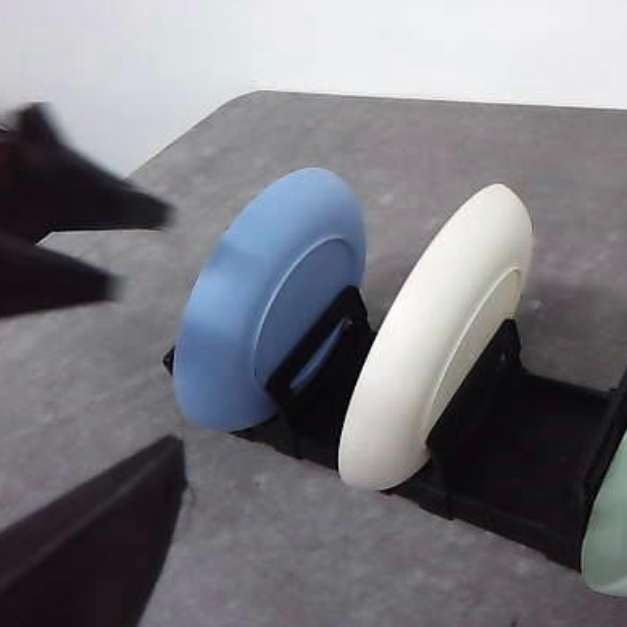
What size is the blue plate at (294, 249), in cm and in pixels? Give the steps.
True size: about 18.4 cm
Edge pixels: (187, 416), (342, 183)
Size in pixels = sqrt((342 - 187)^2 + (416 - 183)^2) = 280 px
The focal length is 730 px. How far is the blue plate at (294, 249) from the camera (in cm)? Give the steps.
Depth = focal length * true size / size in pixels = 730 * 18.4 / 280 = 48.0 cm
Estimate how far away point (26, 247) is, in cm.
26.6
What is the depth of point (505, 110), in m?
0.840
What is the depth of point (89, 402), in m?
0.655
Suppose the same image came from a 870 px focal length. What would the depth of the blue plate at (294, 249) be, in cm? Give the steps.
Depth = focal length * true size / size in pixels = 870 * 18.4 / 280 = 57.2 cm
